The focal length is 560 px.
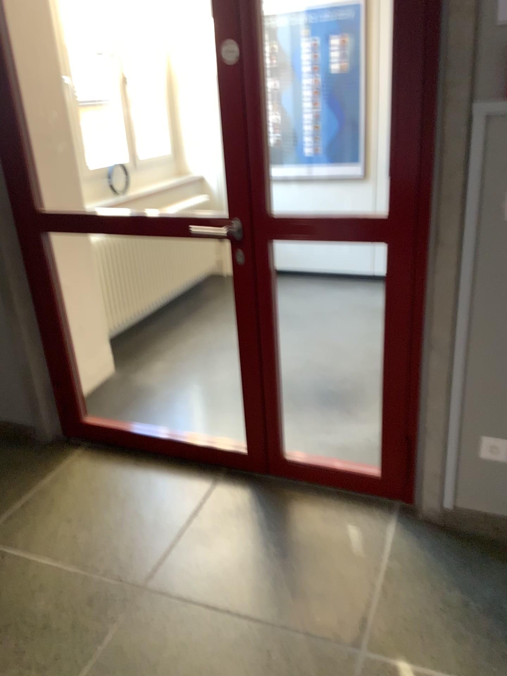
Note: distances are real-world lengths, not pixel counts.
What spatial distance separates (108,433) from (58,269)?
877mm

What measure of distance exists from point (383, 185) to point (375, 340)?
195 cm

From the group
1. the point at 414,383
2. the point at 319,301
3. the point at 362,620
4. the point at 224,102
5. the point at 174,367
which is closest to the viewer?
the point at 362,620

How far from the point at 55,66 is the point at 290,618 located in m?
2.63

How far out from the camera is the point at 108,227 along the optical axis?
204cm

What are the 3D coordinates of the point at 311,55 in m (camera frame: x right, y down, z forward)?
(0.42, -2.07, 4.17)

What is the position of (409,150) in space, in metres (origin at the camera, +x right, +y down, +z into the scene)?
(0.46, -0.56, 1.69)

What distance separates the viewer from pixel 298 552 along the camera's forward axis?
6.45 feet

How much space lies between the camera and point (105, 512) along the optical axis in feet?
7.30

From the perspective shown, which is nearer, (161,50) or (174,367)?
(174,367)

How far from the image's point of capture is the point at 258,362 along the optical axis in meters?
2.18

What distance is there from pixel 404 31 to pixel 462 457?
4.46ft

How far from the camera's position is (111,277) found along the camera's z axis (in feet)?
11.7

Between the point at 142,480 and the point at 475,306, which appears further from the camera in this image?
the point at 142,480

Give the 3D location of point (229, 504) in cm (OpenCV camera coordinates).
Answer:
(-10, 66, 222)

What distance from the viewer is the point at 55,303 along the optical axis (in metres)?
2.46

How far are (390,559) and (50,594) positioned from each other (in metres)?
1.14

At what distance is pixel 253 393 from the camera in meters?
2.25

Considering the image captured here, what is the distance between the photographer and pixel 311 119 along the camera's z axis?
432 cm

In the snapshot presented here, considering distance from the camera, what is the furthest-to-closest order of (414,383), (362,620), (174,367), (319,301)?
(319,301), (174,367), (414,383), (362,620)

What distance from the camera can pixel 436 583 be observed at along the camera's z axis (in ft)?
5.93

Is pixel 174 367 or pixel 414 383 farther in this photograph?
pixel 174 367

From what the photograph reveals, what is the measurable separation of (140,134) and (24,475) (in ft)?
9.42
